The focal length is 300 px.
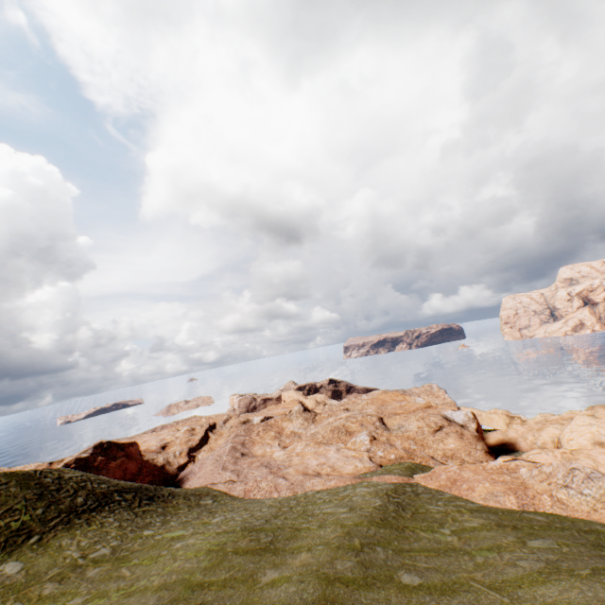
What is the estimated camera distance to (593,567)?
10.6m

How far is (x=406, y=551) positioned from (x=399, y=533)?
7.64 feet

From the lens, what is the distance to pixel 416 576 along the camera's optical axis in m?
12.1

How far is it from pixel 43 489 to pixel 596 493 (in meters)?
37.4

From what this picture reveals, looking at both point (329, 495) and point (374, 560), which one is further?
point (329, 495)

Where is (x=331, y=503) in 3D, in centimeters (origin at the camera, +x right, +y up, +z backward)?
(220, -1534, -2309)

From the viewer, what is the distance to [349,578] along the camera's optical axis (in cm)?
1212

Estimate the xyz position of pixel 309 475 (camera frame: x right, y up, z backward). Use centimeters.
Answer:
(76, -1869, -3259)

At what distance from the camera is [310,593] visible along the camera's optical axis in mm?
11031

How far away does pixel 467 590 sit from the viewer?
35.8ft

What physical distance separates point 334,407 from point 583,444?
44.8 m

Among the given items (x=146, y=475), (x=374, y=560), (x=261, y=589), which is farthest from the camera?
(x=146, y=475)

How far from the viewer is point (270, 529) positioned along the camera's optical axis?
18.7 meters

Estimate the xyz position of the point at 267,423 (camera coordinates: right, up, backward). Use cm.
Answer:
(-692, -2352, -5903)

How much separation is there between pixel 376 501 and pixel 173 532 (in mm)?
14209

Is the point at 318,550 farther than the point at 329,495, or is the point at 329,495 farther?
the point at 329,495

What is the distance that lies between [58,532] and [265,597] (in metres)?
16.6

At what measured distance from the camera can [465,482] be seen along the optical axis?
23.7m

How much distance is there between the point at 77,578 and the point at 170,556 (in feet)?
15.3

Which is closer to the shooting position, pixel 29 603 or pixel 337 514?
pixel 29 603

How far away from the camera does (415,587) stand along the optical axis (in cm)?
1138

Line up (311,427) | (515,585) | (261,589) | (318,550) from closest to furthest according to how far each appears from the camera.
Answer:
(515,585), (261,589), (318,550), (311,427)

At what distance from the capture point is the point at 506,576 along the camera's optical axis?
37.1ft
